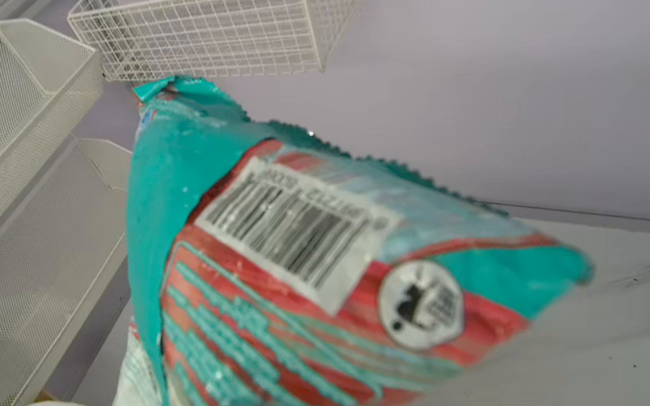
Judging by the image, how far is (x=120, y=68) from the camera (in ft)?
1.52

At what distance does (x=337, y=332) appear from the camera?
67mm

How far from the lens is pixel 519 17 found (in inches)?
19.65

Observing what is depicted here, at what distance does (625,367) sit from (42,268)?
651 mm

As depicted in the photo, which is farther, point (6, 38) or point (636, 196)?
point (636, 196)

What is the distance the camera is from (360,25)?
21.60 inches

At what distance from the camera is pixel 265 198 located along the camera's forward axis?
0.08 metres

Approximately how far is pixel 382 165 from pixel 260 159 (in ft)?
0.07

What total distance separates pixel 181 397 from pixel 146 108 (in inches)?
2.95

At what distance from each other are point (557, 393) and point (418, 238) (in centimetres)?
52.5

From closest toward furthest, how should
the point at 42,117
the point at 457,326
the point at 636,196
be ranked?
the point at 457,326 < the point at 42,117 < the point at 636,196

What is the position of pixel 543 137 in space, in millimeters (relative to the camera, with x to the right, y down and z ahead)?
(240, -72, 594)

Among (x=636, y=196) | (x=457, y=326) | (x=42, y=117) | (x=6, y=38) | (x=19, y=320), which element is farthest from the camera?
(x=636, y=196)

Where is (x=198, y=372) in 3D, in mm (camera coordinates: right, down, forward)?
(-20, 25, 70)

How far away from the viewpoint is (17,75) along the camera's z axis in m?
0.48

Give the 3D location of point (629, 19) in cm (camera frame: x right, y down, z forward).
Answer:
(26.3, -15.4, 47.8)

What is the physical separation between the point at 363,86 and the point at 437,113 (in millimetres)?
94

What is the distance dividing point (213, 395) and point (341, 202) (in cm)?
3.4

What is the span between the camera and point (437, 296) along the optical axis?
0.07 m

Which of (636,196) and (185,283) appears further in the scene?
(636,196)

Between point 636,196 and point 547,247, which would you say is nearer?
point 547,247

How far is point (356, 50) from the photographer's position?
0.57 metres

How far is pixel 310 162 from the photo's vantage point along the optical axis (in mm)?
83
